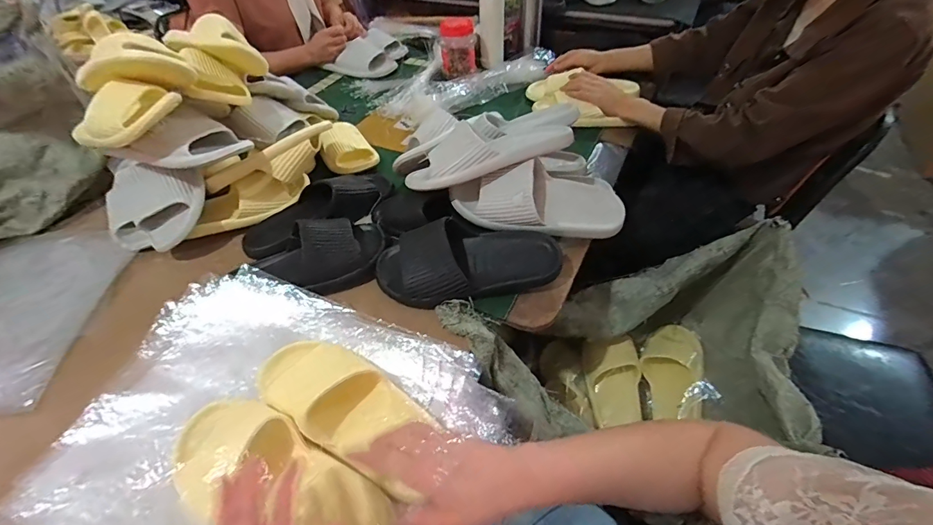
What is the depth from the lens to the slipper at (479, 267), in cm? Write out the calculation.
Edge pixels: (376, 278), (559, 246)
True span parallel to the image plane ≈ 27.8 cm
Apparent span = √((559 − 376)² + (278 − 246)²) = 186 px
Focal length ≈ 420 px
Distance = focal length × true span / apparent span = 420 × 27.8 / 186 = 62.8 cm
